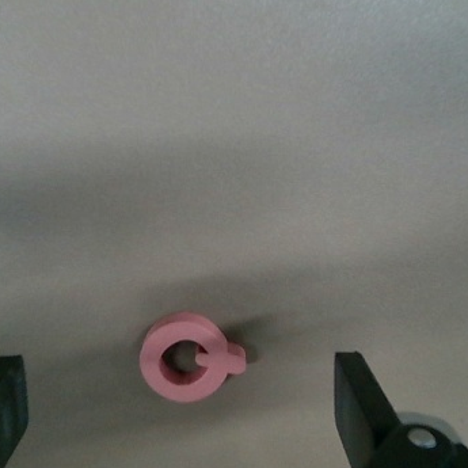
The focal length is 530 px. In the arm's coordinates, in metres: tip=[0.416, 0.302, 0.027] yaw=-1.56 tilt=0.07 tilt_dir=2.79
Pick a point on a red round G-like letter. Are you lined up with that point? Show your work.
Red round G-like letter: at (190, 356)
Where the gripper would land: (187, 321)
Gap right in the picture ≈ 0.001 m
Gap up in the picture ≈ -0.018 m
Picture right, in the arm's axes = (cos(yaw), sin(yaw)) = (cos(-1.56), sin(-1.56)) = (0.011, -1.000)
Picture up, in the arm's axes = (-sin(yaw), cos(yaw)) = (1.000, 0.011)
Move = gap right × picture right + gap up × picture up = 0.001 × (0.011, -1.000) + (-0.018) × (1.000, 0.011) = (-0.018, -0.001) m
New position = tip + move = (0.416, 0.302) + (-0.018, -0.001) = (0.398, 0.301) m
Distance to move = √((-0.018)² + (-0.001)²) = 0.018 m
Lined up (within 0.02 m)? 0.018 < 0.02, so yes
